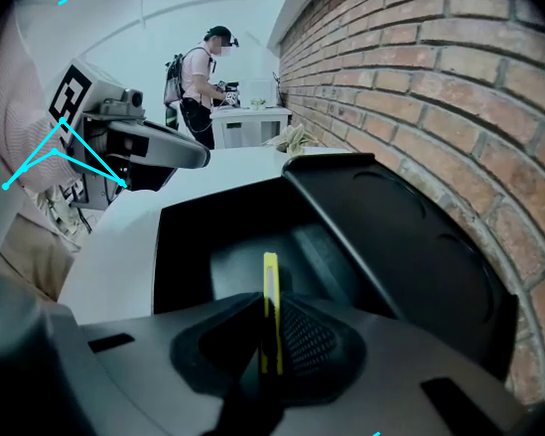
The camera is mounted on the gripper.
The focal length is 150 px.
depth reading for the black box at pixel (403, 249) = 8.1 centimetres
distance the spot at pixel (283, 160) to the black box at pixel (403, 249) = 23.3 centimetres
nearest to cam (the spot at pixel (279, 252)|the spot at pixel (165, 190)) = the spot at pixel (279, 252)
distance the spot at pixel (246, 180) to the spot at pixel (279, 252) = 16.7 centimetres
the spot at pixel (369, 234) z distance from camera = 9.1 centimetres
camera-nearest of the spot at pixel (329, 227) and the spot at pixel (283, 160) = the spot at pixel (329, 227)
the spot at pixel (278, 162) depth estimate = 27.5 centimetres
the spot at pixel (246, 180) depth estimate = 27.4 centimetres
